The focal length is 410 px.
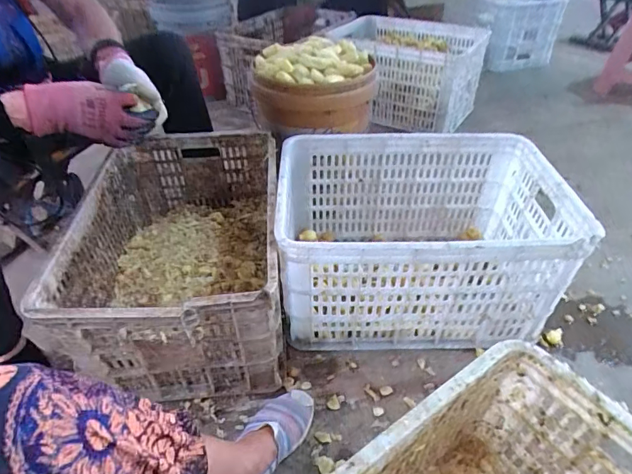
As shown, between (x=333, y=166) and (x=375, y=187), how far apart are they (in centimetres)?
11.9

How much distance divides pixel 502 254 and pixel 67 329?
2.120 ft

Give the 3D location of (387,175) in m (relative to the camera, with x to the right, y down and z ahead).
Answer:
(0.166, -0.143, 0.962)

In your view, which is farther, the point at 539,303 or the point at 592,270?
the point at 592,270

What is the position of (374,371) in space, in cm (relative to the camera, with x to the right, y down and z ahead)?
(11.0, 25.4, 77.6)

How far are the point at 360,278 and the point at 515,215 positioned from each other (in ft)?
1.463

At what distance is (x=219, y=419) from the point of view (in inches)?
27.97

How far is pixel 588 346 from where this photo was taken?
820mm

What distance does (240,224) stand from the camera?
39.11 inches

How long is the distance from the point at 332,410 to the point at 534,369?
0.357 meters

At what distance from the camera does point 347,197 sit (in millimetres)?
1000

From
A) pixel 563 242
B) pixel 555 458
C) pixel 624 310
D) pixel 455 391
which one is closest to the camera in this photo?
pixel 455 391

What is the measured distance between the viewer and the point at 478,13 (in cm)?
192.5

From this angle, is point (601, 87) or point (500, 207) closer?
point (500, 207)

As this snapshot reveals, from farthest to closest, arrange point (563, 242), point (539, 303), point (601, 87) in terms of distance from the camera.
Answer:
point (601, 87)
point (539, 303)
point (563, 242)

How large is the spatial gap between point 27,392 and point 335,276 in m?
0.454

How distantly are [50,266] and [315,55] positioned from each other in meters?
0.750

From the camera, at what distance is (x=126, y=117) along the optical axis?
0.608m

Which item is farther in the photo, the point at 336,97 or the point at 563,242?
the point at 336,97

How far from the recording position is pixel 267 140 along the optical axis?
3.074 feet

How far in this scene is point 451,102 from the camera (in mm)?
1425

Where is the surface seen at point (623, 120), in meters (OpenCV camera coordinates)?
(1.226, -0.465, 1.643)

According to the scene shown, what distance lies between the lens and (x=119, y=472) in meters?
0.344
